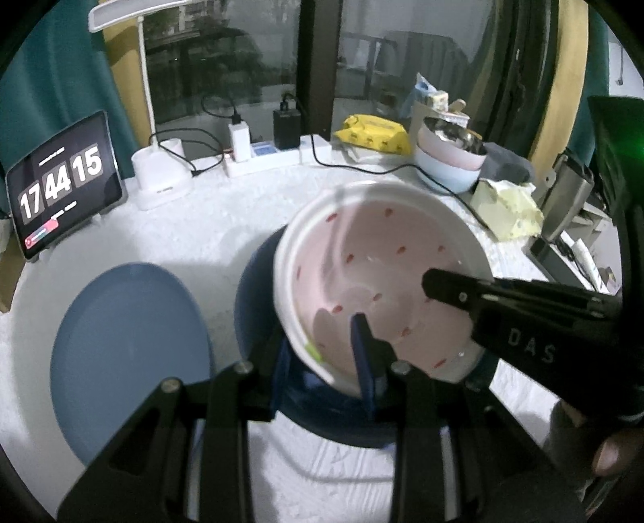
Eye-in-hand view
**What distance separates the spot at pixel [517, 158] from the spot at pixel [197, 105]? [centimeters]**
around 71.1 cm

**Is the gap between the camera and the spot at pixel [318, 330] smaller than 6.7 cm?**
no

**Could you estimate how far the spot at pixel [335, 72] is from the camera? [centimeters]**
around 42.8 cm

